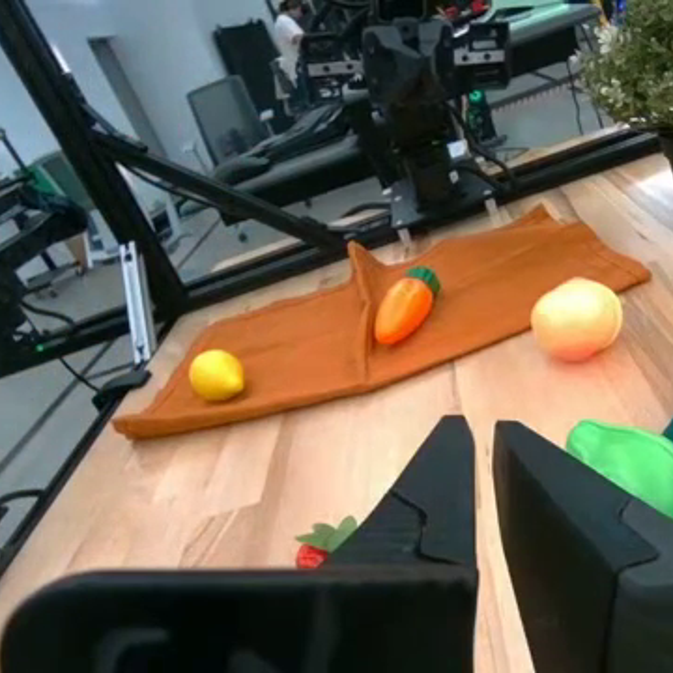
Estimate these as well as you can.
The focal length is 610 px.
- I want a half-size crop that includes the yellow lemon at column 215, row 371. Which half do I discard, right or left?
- right
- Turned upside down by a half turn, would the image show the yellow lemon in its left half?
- no
